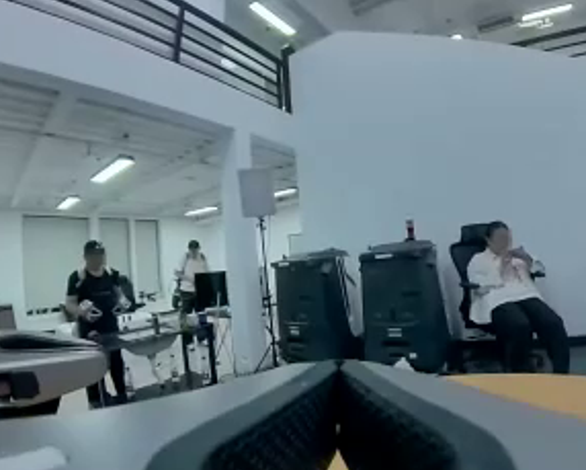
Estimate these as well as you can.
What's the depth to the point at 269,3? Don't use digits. three hundred forty-one centimetres
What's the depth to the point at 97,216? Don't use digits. four hundred eighty-three centimetres
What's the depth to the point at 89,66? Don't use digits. one hundred seventy-one centimetres
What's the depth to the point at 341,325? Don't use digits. two hundred thirty-one centimetres
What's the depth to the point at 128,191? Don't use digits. four hundred forty-eight centimetres
